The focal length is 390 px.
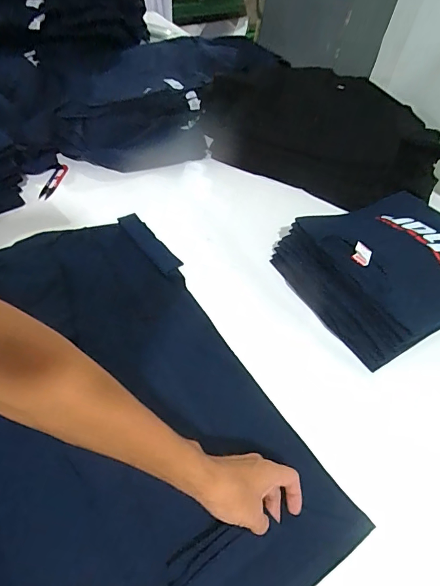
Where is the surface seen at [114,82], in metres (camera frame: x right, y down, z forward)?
(-0.323, -0.642, 1.177)

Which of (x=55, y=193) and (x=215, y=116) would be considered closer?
(x=55, y=193)

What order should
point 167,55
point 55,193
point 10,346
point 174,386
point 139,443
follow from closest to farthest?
1. point 10,346
2. point 139,443
3. point 174,386
4. point 55,193
5. point 167,55

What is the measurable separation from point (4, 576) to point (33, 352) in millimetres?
304

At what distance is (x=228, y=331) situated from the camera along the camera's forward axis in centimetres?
80.1

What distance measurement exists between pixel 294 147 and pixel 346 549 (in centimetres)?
88.6

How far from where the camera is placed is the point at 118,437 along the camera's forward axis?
361 mm

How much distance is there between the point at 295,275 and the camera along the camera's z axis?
28.95 inches

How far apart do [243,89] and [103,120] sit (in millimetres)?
370

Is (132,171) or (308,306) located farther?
(132,171)

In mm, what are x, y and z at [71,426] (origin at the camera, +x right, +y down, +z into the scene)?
(-130, 117, 339)

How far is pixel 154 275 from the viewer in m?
0.699

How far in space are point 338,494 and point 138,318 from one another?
1.295 feet

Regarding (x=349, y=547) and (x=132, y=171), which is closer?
(x=349, y=547)

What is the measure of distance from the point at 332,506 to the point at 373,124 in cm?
81.1

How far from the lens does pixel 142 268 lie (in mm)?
708

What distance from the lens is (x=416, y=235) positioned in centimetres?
71.7

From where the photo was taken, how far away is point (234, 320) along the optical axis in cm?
79.9

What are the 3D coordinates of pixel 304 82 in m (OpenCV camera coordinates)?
(0.209, -0.524, 0.960)

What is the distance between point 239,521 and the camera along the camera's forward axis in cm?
40.5

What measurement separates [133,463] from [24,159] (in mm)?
741

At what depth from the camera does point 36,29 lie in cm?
103.1

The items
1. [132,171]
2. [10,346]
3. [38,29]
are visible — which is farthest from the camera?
[38,29]
